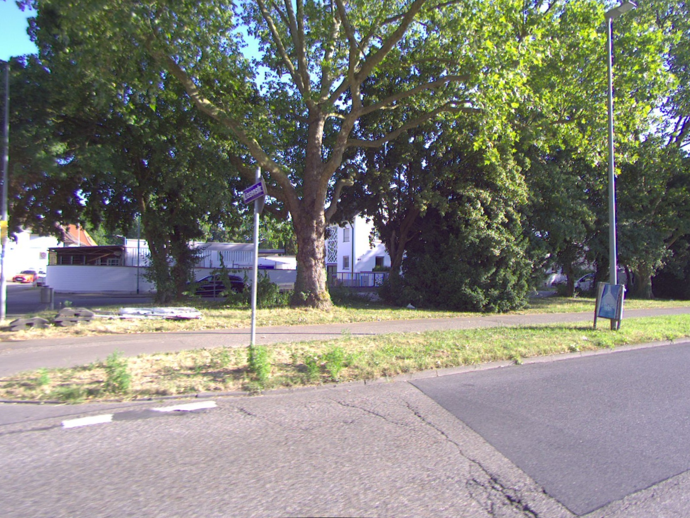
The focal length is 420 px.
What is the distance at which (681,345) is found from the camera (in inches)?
395

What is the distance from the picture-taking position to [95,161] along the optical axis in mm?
12859

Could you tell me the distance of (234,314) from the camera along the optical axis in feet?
41.3

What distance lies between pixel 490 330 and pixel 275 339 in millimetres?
4941

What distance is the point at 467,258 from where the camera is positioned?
18.5m

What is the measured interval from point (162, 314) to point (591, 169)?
24827 mm

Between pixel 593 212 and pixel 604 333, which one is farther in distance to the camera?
pixel 593 212

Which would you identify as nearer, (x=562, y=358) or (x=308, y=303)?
(x=562, y=358)

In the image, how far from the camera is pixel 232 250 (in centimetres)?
3548

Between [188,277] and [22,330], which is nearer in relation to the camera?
[22,330]

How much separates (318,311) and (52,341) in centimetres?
766

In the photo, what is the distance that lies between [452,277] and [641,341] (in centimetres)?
770

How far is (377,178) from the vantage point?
21152mm

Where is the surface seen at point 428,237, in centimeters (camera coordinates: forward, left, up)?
(1987, -384, 94)

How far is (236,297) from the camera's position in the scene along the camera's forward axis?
54.4 ft

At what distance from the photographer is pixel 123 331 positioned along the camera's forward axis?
32.2ft

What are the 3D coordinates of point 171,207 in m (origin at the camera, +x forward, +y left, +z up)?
(16.16, 6.69, 1.90)

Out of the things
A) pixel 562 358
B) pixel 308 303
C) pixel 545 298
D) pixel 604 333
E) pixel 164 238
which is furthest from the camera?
pixel 545 298

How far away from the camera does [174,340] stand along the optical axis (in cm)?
880

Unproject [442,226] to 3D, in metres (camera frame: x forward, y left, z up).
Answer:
(20.10, -4.57, 1.45)

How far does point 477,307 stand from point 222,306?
32.8ft

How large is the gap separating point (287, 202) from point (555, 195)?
45.6 ft

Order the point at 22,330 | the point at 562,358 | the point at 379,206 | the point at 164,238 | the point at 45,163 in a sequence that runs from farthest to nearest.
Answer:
the point at 379,206, the point at 164,238, the point at 45,163, the point at 22,330, the point at 562,358
